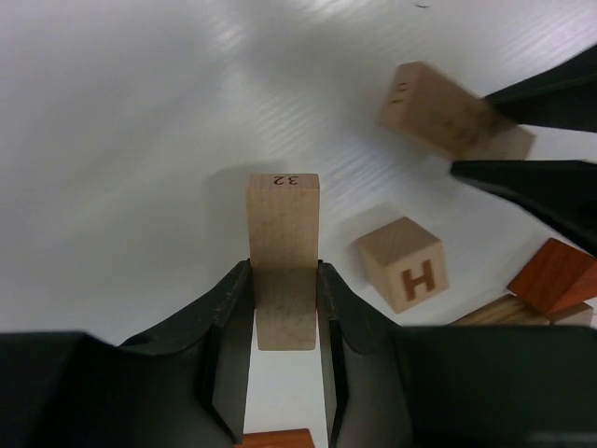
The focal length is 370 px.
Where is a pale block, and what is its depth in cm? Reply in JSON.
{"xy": [283, 201], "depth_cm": 12.1}
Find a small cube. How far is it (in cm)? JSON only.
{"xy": [403, 256], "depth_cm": 16.2}
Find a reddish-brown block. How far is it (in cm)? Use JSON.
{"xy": [558, 279], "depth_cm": 21.1}
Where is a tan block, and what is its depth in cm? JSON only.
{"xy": [427, 109], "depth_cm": 13.7}
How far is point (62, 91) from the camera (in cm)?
12.4
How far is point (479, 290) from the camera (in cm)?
22.6
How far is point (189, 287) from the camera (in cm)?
16.7
